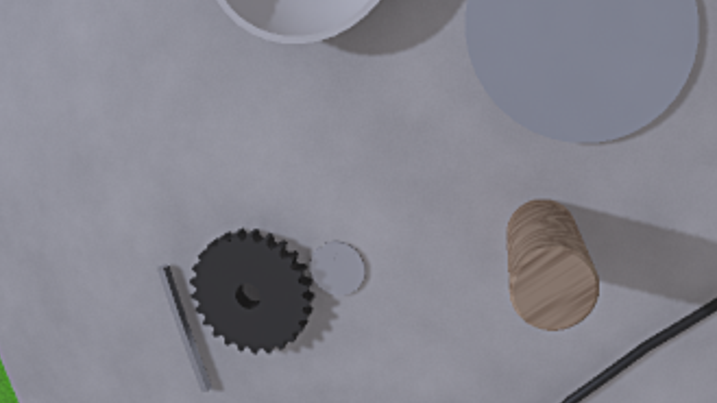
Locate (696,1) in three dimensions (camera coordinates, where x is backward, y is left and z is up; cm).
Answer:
(-23.4, -13.5, 8.4)

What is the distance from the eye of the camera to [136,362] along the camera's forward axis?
330 millimetres

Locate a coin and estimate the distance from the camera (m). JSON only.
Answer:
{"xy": [338, 269], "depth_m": 0.291}

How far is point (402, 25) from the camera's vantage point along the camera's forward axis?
262 mm

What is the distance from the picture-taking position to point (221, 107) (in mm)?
286

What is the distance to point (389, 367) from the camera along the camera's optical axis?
300 mm

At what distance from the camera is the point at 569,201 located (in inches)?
10.41

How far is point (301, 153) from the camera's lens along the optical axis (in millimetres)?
283

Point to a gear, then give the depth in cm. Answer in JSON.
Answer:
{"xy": [271, 282], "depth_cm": 29.1}

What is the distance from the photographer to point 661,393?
0.28 meters

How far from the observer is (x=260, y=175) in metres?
0.29

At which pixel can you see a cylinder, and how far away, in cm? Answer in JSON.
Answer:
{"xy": [550, 266], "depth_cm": 20.3}

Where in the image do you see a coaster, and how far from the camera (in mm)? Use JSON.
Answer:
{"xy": [582, 27], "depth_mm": 243}
